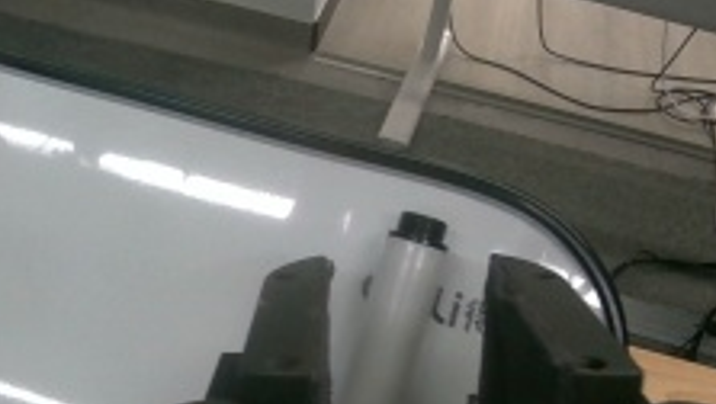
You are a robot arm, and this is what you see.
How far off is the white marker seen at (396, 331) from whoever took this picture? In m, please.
~0.117 m
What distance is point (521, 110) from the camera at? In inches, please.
~67.9 in
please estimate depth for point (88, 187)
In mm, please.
~124 mm
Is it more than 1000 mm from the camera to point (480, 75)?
Yes
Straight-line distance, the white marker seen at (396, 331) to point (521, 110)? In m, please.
~1.671 m
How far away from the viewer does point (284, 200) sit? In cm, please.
~12.1 cm
